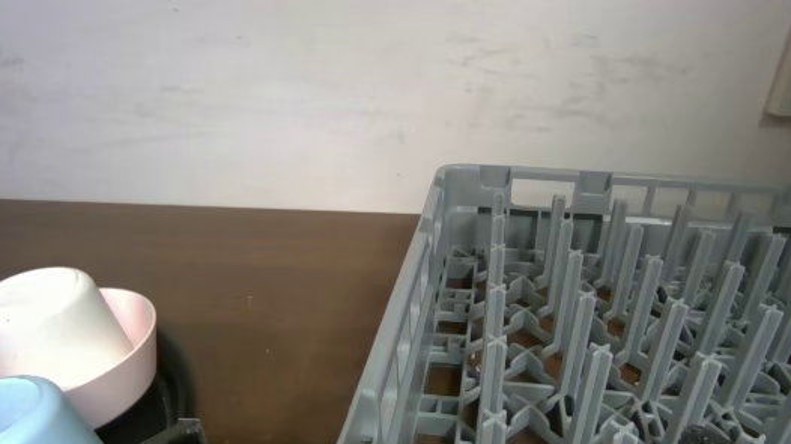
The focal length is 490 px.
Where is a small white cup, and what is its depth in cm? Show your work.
Pixel: (51, 333)
Edge pixels: (22, 274), (77, 385)
Span in the image = sqrt((77 - 22)^2 + (385 - 274)^2) = 124 px
Actual span: about 7.6 cm
Distance = focal length * actual span / span in the image = 490 * 7.6 / 124 = 30.0 cm
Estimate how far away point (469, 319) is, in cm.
39.4
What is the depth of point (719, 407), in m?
0.33
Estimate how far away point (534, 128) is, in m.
0.56
